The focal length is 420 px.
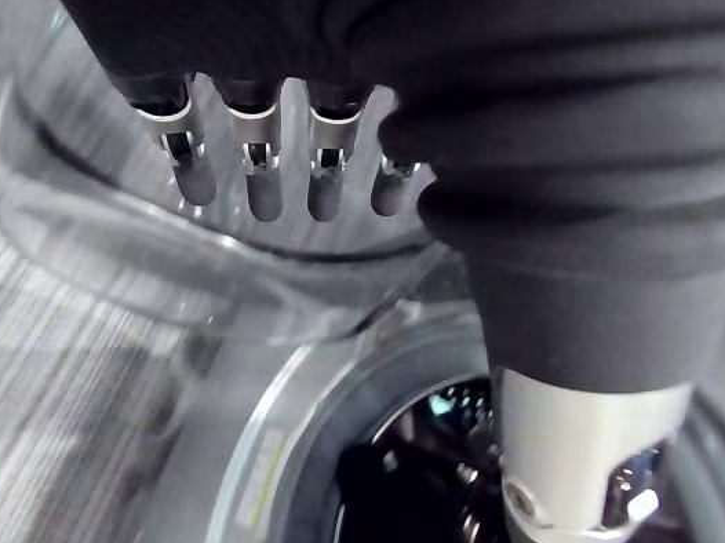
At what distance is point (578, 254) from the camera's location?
0.06 m

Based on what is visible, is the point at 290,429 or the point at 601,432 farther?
the point at 290,429

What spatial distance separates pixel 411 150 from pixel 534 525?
0.332 feet

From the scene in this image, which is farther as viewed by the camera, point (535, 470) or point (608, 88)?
point (535, 470)

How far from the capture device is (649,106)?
0.171 feet

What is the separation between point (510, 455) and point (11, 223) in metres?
0.60

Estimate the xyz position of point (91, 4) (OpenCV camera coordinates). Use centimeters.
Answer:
(-4.8, -4.7, 7.1)

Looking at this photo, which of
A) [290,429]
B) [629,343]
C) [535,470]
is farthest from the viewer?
[290,429]

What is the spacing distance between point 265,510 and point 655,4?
0.46 m

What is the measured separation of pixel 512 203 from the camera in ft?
0.22

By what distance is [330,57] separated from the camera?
0.257 ft

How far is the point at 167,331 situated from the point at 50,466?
0.20 meters

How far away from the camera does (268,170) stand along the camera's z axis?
0.17m

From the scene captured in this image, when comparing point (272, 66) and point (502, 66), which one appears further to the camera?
point (272, 66)

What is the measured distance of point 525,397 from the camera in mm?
91

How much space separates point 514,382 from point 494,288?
0.03m

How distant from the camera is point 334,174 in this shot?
18.1 centimetres

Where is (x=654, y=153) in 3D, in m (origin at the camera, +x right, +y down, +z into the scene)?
(0.037, -0.015, 0.055)

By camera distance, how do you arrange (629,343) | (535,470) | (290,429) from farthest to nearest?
(290,429) → (535,470) → (629,343)

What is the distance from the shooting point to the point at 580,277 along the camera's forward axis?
0.07 meters

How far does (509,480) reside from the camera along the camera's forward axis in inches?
4.36

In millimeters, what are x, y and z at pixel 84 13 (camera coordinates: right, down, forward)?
(-50, -47, 73)

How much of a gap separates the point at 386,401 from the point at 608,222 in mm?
357
